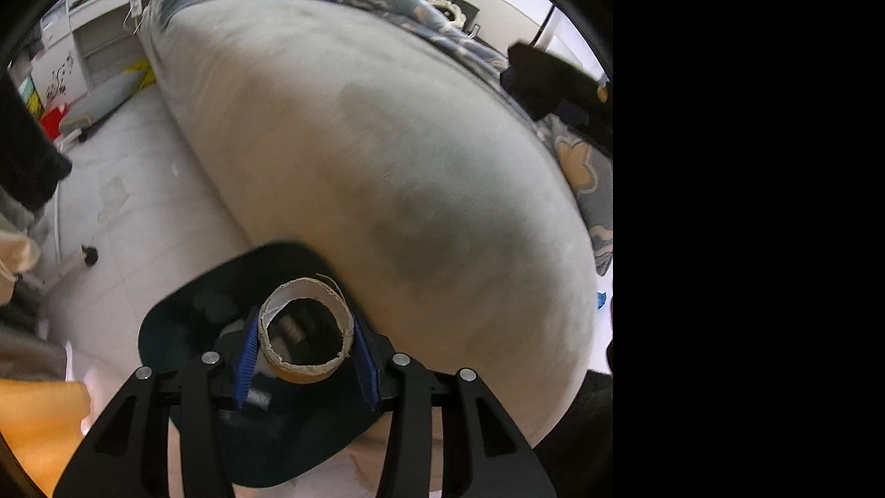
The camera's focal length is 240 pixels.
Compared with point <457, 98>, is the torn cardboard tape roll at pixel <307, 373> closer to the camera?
Yes.
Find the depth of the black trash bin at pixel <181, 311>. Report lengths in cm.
22.0 cm.
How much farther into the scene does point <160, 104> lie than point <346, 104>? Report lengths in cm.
54.5 cm.
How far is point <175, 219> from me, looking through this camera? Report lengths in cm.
52.7 cm.
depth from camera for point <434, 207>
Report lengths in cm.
12.6 cm.
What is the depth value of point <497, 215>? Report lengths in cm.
11.2 cm.
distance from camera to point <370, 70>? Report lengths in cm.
15.4 cm.
